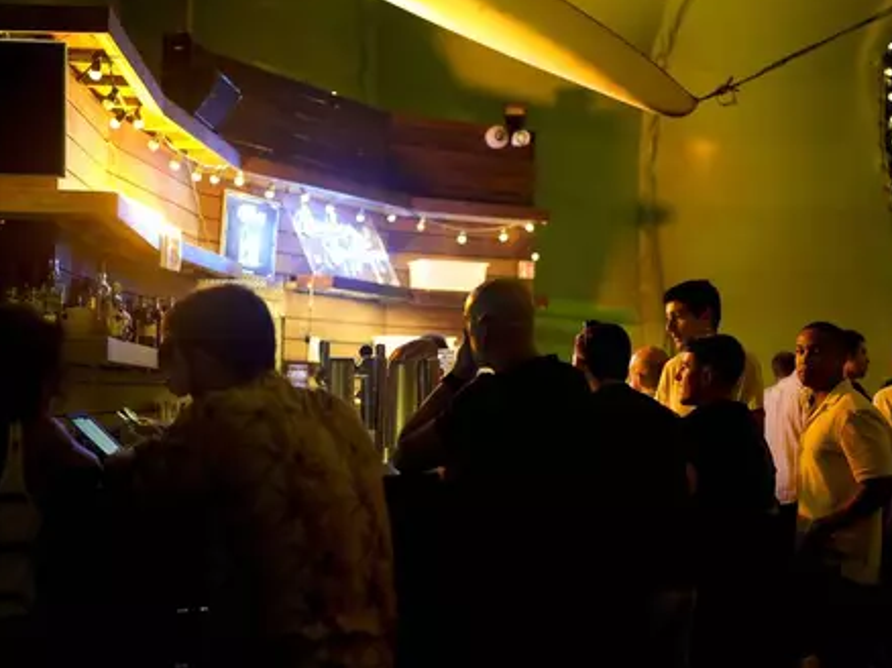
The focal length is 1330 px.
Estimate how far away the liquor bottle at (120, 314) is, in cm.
528.9
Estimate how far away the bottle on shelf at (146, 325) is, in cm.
570.7
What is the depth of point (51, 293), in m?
4.730
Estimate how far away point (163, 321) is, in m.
5.902
